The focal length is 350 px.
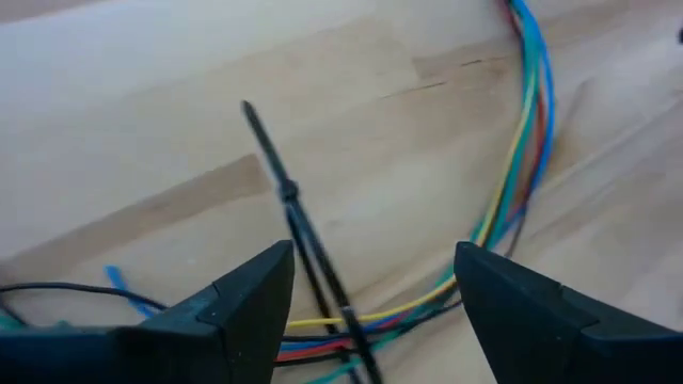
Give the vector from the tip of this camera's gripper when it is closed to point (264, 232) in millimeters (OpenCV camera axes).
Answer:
(-50, -1, 62)

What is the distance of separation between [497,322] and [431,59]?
0.176 m

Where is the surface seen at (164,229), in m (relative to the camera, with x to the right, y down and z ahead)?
(-0.083, 0.016, 0.158)

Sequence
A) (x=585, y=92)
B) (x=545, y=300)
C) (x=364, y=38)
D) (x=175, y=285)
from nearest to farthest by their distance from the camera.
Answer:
(x=545, y=300)
(x=175, y=285)
(x=364, y=38)
(x=585, y=92)

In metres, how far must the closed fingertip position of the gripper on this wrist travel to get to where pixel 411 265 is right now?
0.090

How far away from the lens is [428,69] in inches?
8.36

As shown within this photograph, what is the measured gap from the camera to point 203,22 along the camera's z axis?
17.5 centimetres

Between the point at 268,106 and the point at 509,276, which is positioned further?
the point at 268,106

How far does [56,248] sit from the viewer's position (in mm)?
145

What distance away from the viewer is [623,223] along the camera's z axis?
0.811 feet

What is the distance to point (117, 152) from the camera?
15.6cm

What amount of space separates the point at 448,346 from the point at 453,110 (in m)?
0.140

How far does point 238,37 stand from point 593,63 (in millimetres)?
258

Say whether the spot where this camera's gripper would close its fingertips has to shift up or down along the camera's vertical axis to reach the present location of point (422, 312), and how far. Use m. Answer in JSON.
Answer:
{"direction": "down", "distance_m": 0.044}

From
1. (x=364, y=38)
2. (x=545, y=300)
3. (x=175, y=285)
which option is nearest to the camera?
(x=545, y=300)

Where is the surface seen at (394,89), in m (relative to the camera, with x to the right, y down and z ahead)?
(0.029, -0.063, 0.204)

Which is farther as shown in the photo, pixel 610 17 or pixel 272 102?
pixel 610 17

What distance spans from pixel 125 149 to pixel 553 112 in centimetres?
25.8

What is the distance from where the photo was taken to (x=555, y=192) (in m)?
0.231

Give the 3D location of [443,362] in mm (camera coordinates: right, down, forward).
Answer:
(55, 93, 192)

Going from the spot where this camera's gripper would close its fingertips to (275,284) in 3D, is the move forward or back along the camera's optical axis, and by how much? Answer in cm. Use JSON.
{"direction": "back", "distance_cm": 2.6}

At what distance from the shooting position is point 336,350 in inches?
6.82

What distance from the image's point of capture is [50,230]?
14.5cm

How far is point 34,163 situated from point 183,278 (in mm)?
79

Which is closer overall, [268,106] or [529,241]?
[268,106]

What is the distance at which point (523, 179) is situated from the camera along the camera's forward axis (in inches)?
8.74
